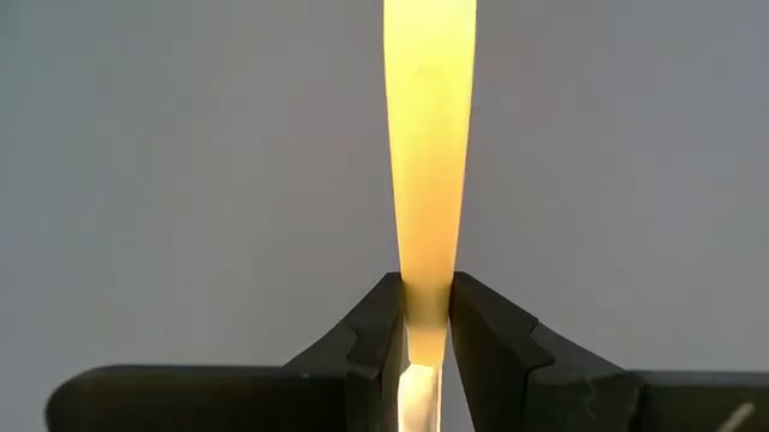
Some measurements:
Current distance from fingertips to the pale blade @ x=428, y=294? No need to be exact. About 1 centimetre
